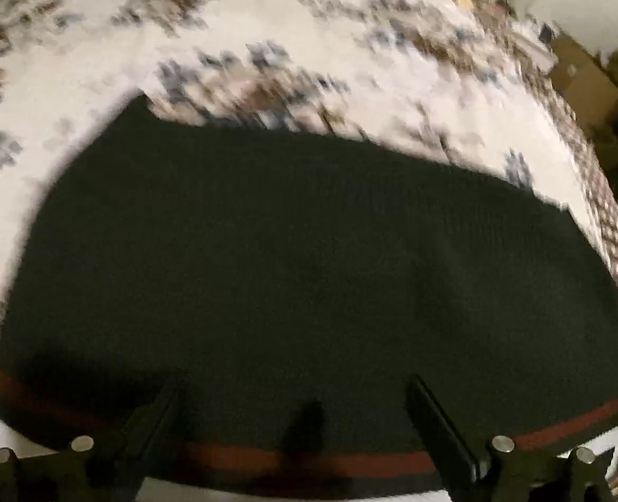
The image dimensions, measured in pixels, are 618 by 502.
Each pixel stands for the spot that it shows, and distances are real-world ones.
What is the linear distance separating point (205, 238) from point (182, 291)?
0.039m

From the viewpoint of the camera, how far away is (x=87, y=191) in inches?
8.17

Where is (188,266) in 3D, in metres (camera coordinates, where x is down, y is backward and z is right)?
(0.009, -0.195, -0.076)

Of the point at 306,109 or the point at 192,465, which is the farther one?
the point at 306,109

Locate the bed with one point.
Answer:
[253, 6]

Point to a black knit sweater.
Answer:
[303,265]

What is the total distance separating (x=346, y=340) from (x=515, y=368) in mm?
144

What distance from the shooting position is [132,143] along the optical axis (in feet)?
0.761

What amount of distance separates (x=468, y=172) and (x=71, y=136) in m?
0.377

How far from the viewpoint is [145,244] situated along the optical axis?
0.197 metres

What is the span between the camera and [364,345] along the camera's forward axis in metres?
0.193

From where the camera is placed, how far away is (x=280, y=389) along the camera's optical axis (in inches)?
6.77

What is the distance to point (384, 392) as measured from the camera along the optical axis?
181 mm

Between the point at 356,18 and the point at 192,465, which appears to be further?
the point at 356,18

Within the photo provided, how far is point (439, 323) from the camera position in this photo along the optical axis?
20.6 centimetres

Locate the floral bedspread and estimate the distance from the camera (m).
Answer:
(39, 102), 0.242 m

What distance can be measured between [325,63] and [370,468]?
38.5cm

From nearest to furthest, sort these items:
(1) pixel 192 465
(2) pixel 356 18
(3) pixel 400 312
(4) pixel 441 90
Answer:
1. (1) pixel 192 465
2. (3) pixel 400 312
3. (4) pixel 441 90
4. (2) pixel 356 18

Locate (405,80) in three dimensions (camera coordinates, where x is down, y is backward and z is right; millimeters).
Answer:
(-210, -344, 119)

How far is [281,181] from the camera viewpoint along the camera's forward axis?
0.233m
